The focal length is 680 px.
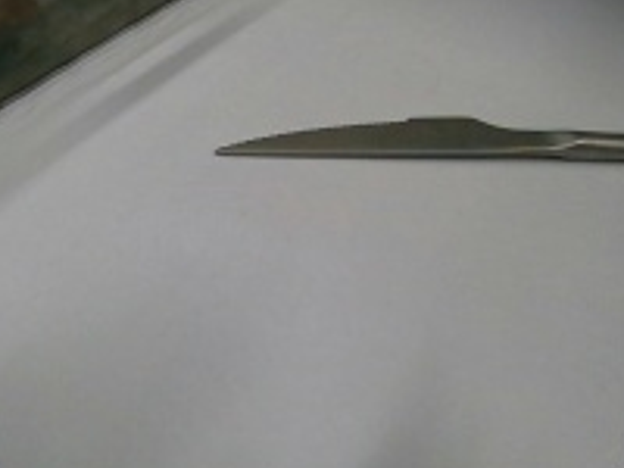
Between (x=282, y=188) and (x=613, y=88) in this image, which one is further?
(x=613, y=88)

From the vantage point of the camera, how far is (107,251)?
18.4cm

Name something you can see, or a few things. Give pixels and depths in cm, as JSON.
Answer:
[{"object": "table knife", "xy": [522, 141], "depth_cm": 25.3}]

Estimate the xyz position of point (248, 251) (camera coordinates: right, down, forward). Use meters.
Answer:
(-0.019, 0.005, 0.194)

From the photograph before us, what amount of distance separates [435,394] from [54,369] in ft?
0.308

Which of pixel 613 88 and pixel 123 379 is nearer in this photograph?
pixel 123 379

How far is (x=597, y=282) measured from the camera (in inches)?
8.37

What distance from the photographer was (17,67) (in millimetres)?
215

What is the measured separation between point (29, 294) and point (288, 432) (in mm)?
75

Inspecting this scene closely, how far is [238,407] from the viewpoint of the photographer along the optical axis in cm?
15.7

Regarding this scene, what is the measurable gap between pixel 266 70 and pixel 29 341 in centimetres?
14.6

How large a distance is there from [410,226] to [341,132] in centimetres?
4.7

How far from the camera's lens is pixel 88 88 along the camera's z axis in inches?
9.24

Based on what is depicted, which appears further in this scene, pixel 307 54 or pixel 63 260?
pixel 307 54

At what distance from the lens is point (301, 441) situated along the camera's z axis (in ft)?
0.505

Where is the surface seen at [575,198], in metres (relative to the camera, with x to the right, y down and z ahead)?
(0.089, -0.012, 0.240)

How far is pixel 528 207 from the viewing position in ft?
0.762

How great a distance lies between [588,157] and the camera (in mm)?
256
